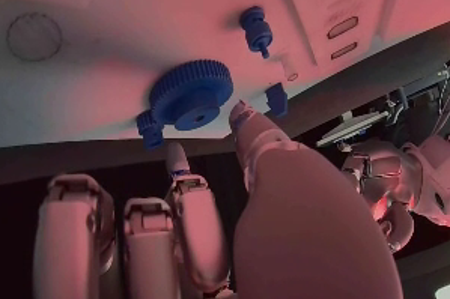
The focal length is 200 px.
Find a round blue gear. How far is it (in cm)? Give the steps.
Pixel: (187, 96)
Edges: (150, 109), (230, 82)
Size in the image = sqrt((230 - 150)^2 + (109 - 82)^2) = 84 px
True size: about 5.5 cm
Depth = focal length * true size / size in the image = 200 * 5.5 / 84 = 13.1 cm
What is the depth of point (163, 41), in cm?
9.0
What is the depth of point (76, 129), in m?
0.12
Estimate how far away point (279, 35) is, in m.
0.12
